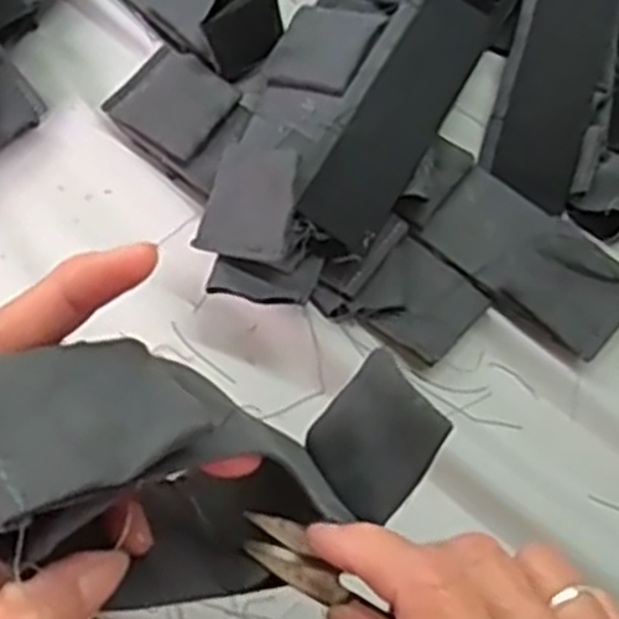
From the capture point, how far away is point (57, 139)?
1.515 feet

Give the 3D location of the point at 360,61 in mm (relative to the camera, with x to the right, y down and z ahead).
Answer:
(24, -118, 448)

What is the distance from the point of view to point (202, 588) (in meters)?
0.26

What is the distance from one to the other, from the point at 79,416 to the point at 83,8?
328 mm

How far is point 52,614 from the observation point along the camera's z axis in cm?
21.5

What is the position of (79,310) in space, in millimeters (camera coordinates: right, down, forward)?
(-56, 0, 234)

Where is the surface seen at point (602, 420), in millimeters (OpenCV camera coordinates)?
(131, 50, 422)

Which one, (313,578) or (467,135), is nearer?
(313,578)

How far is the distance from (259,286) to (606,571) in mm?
192

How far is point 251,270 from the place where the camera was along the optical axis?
0.41 meters

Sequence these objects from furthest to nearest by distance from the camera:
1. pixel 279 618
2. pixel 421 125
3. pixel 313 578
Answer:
pixel 421 125 > pixel 279 618 > pixel 313 578

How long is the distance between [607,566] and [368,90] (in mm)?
237

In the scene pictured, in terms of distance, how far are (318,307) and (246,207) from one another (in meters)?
0.06

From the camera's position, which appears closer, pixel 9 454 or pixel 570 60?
pixel 9 454

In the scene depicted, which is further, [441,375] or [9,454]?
[441,375]

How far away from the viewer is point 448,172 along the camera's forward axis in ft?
1.46

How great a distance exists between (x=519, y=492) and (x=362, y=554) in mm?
194

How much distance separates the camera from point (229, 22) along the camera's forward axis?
439 mm

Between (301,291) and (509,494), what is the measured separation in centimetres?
12.9

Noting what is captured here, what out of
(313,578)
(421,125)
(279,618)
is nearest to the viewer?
(313,578)

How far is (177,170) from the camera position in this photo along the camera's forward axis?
0.45 meters

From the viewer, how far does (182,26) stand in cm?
47.0

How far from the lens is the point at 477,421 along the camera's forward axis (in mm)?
422
